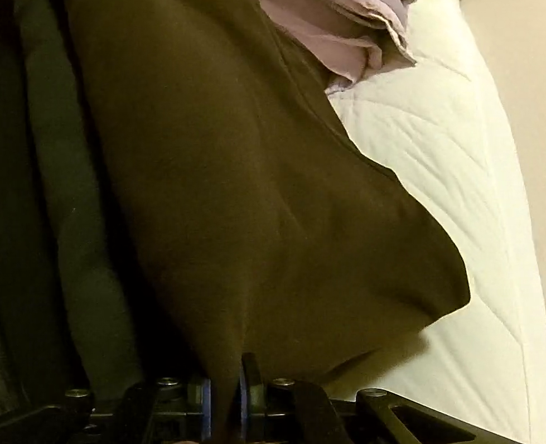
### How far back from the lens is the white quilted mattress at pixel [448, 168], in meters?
0.436

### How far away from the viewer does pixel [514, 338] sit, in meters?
0.302

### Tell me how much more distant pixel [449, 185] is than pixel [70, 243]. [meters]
0.275

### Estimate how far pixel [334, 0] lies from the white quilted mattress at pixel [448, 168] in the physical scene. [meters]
0.364

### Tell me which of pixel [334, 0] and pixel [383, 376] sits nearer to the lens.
pixel [383, 376]

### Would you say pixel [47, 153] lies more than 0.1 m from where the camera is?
Yep

